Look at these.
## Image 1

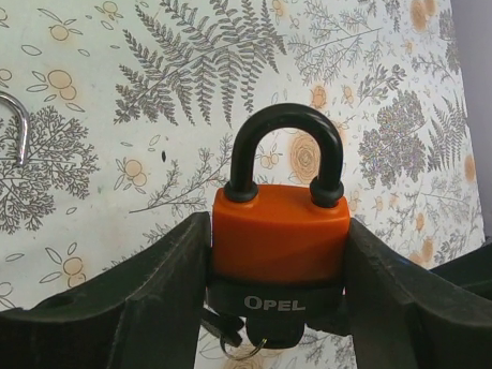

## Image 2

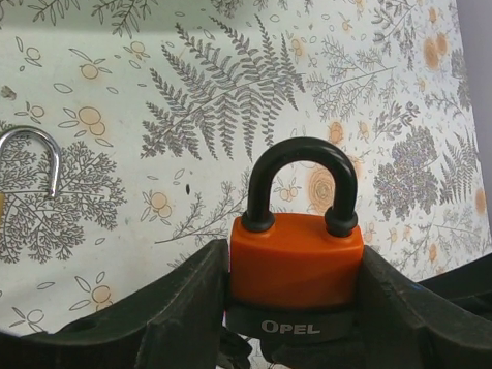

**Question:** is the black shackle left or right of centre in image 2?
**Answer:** Right.

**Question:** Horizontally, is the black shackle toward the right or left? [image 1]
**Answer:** Right.

